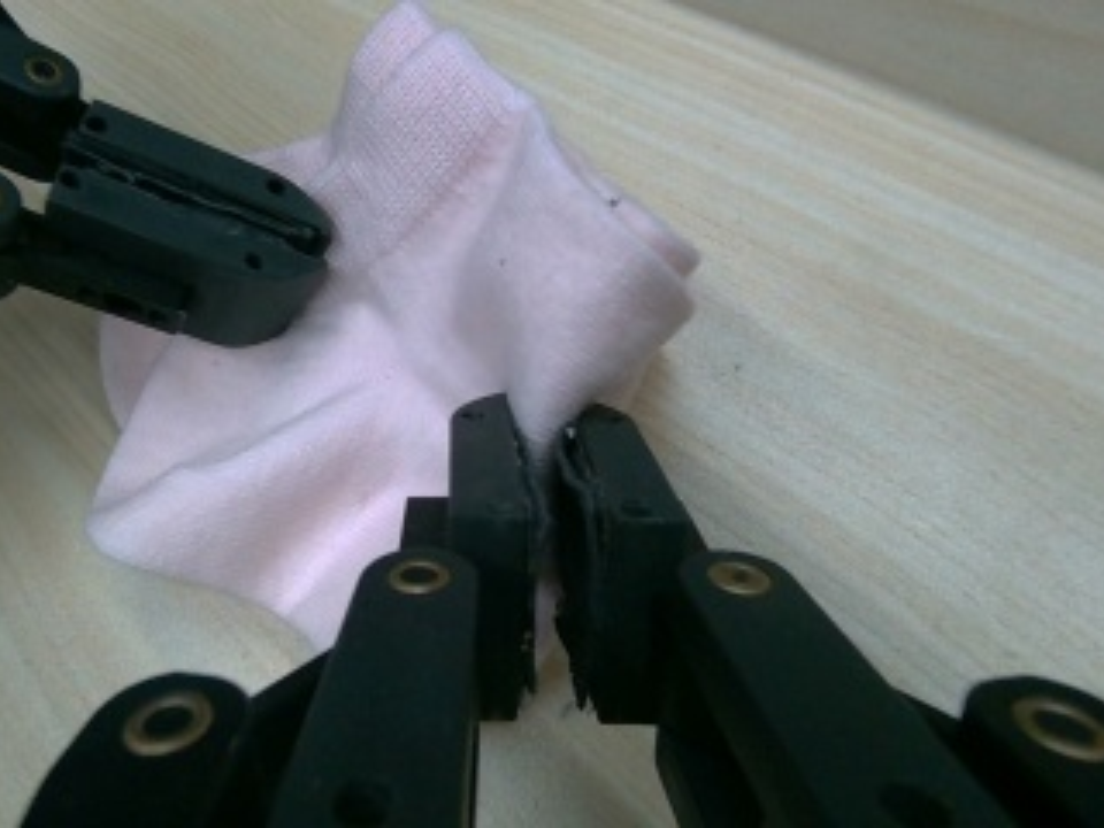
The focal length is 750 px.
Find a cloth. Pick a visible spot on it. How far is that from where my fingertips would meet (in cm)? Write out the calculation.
Where the fingertips would meet: pixel (530, 457), depth ≈ 11.2 cm
Cloth: pixel (505, 288), depth ≈ 8.9 cm
Ahead = object depth − fingertip depth = 8.9 − 11.2 = -2.3 cm
Right of the fingertips ≈ -0.5 cm
Down from the fingertips ≈ -2.1 cm
Distance = √(ahead² + right² + down²) = √((-2.3)² + (-0.5)² + (-2.1)²) = 3.2 cm
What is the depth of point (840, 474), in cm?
11.5
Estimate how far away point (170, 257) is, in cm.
11.0
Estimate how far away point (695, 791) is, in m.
0.064
